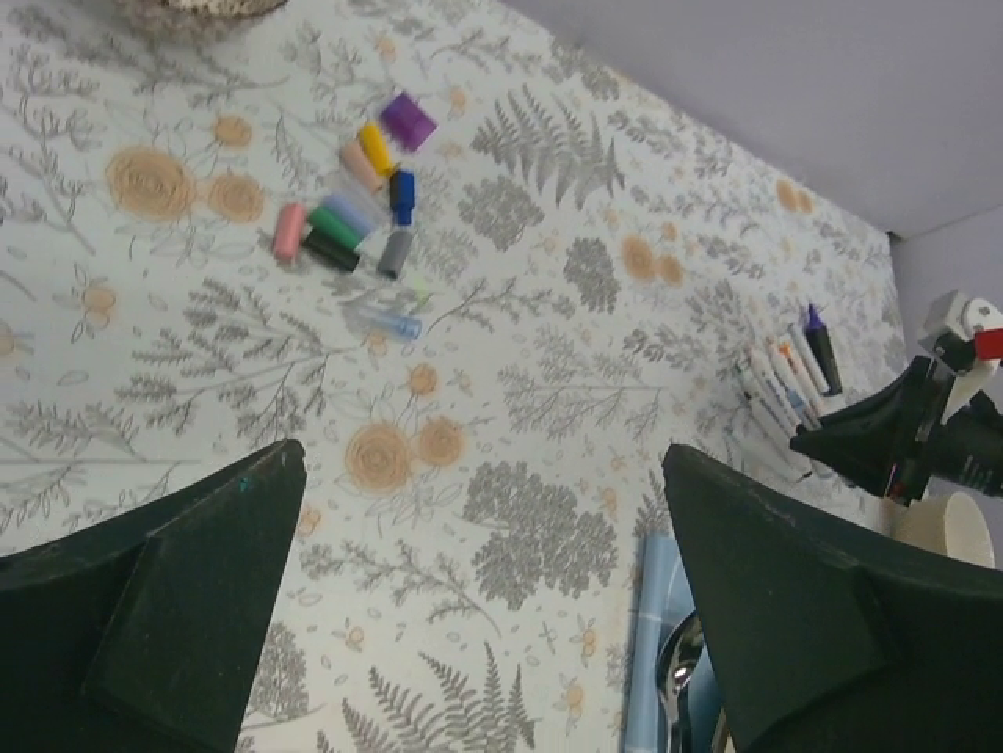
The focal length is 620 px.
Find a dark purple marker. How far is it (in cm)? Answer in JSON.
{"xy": [817, 333], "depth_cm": 63.4}
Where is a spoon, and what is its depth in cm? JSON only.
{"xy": [684, 647], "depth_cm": 41.5}
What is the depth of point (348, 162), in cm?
36.6
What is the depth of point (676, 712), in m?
0.416
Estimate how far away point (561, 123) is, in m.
0.491
